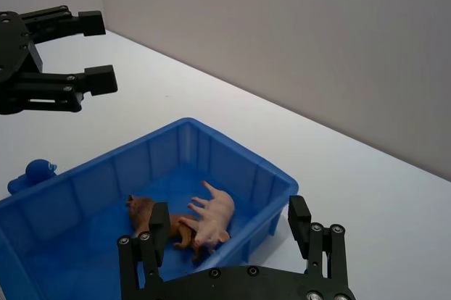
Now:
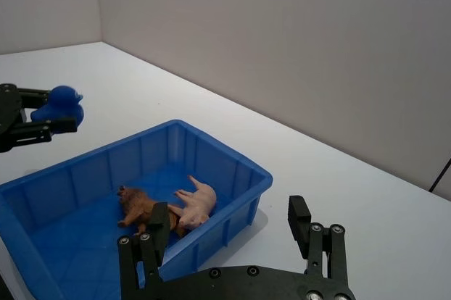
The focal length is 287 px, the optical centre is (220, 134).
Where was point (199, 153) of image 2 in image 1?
[214, 155]
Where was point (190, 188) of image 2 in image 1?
[205, 195]
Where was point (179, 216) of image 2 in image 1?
[194, 230]
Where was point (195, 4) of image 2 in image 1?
out of view
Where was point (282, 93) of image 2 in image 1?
[302, 83]
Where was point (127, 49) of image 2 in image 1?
[133, 37]
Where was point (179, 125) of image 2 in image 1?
[191, 124]
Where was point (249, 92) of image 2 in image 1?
[265, 81]
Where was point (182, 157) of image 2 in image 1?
[195, 158]
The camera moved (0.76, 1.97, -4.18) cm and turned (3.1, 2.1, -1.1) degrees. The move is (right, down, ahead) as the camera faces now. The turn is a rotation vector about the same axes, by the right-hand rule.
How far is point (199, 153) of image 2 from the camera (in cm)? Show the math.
Match in image 1: (214, 155)
Lens distortion: small
With the camera's turn undone = (214, 155) rotated by (-3.1, -2.1, 1.1) degrees = (203, 171)
Parallax in y = 171 − 153 = 18 px
Pixels from centre = 171 − 134 = 37 px
Depth = (focal length × move down − pixels from centre × move ahead) / parallax = (287 × 1.97 − 37 × (-4.18)) / 18 = (565.39 − (-154.66)) / 18 = 720.05 / 18 = 40.0 cm
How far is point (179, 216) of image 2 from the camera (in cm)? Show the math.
Match in image 1: (194, 230)
Lens distortion: small
With the camera's turn undone = (194, 230) rotated by (-3.1, -2.1, 1.1) degrees = (181, 247)
Parallax in y = 247 − 216 = 31 px
Pixels from centre = 247 − 134 = 113 px
Depth = (focal length × move down − pixels from centre × move ahead) / parallax = (287 × 1.97 − 113 × (-4.18)) / 31 = (565.39 − (-472.34)) / 31 = 1037.73 / 31 = 33.5 cm
